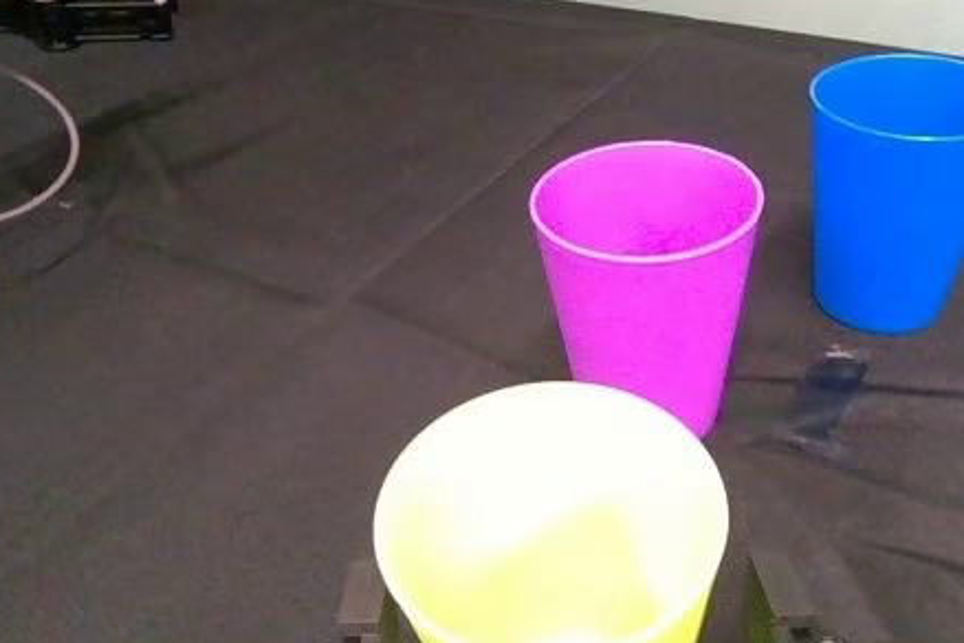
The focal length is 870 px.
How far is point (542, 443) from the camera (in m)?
0.171
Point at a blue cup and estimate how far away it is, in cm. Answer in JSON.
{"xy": [874, 194], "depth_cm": 27.0}
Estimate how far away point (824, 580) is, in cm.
23.2
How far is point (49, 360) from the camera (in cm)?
34.2
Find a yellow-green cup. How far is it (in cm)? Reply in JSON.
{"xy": [553, 518], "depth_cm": 17.7}
